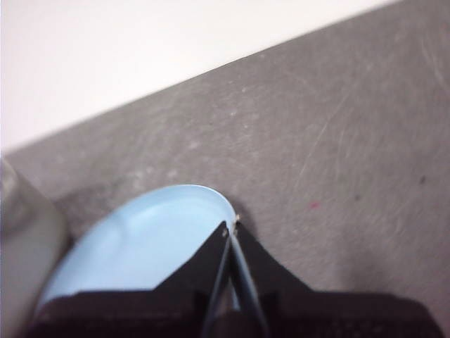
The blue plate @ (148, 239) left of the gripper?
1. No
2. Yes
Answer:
2
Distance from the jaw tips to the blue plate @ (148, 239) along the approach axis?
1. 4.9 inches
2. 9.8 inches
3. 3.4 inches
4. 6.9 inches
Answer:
4
